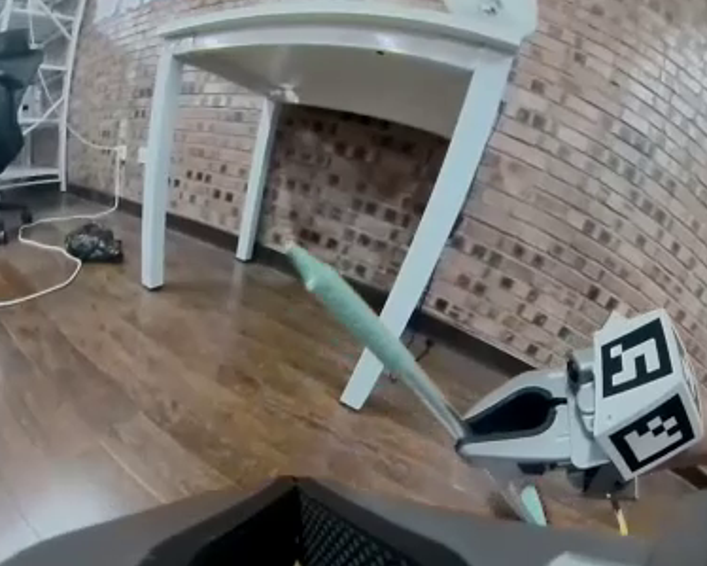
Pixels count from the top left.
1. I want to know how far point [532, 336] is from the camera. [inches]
40.4
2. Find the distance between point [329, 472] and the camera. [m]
0.432
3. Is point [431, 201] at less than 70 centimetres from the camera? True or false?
true
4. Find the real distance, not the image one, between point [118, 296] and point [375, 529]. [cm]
93.1
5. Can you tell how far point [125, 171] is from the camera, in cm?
139.0
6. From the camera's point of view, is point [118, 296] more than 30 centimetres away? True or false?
true
